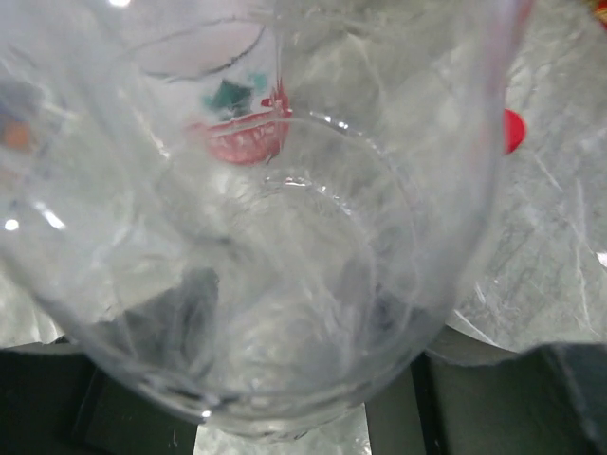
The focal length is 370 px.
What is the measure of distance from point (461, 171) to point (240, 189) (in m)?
0.163

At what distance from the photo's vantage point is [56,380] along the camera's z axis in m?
0.056

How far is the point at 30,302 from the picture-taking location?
0.267m

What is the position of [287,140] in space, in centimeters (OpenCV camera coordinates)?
(-1.1, -6.8, 28.4)

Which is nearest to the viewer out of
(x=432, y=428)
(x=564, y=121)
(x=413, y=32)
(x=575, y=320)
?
(x=432, y=428)

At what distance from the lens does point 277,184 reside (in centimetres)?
27.7

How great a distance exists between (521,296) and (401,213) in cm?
9.2

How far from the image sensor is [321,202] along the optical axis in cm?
27.0

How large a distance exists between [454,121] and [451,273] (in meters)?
0.115

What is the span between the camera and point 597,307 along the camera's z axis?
0.226m

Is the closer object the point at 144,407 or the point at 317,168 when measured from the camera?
the point at 144,407

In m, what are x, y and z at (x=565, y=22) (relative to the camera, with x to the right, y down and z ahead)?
(0.201, -0.159, 0.281)

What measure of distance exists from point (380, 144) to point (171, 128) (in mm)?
165

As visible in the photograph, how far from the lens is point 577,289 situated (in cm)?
23.0

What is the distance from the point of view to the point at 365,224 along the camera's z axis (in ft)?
0.867

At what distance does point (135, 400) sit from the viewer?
3.12 inches

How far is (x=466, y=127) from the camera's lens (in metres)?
0.279

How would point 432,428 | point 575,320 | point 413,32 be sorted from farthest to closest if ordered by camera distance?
point 413,32, point 575,320, point 432,428

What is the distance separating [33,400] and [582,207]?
0.974 ft

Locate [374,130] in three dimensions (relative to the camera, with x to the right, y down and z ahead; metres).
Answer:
(0.055, -0.076, 0.284)

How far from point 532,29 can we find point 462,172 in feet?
0.418

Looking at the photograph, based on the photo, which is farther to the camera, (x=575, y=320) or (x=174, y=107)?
(x=174, y=107)
